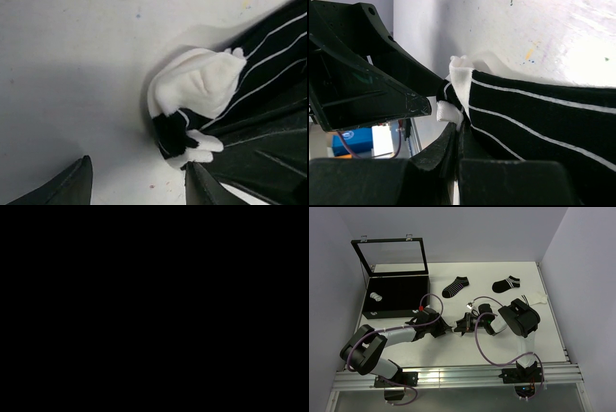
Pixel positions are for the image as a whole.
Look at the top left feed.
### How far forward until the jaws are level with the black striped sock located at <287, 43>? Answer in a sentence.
The black striped sock located at <287, 43> lies ahead of the gripper tips, along the gripper axis, by 8.0 cm.

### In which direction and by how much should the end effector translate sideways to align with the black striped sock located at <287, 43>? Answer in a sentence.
The lateral move that lines the hand up with the black striped sock located at <287, 43> is 8.1 cm to the right.

